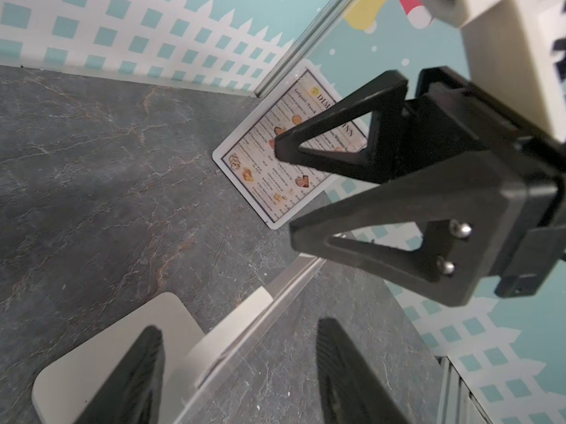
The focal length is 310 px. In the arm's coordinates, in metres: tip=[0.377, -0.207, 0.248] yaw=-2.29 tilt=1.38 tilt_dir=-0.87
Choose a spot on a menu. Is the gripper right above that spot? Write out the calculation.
Menu: pixel (277, 183)
Going straight down, the gripper lands at: (181, 375)
Gap right in the image ≈ 0.217 m
Gap up in the image ≈ 0.343 m
Image right, in the arm's axes = (cos(yaw), sin(yaw)) = (cos(-2.29), sin(-2.29)) = (-0.659, -0.752)
Image up, in the arm's axes = (-sin(yaw), cos(yaw)) = (0.752, -0.659)
Move = gap right × image right + gap up × image up = 0.217 × (-0.659, -0.752) + 0.343 × (0.752, -0.659) = (0.115, -0.389) m
New position = tip + move = (0.377, -0.207) + (0.115, -0.389) = (0.492, -0.596) m
Distance to move = √(0.115² + (-0.389)²) = 0.406 m
Lined up (within 0.02 m)? 0.406 ≥ 0.02, so no
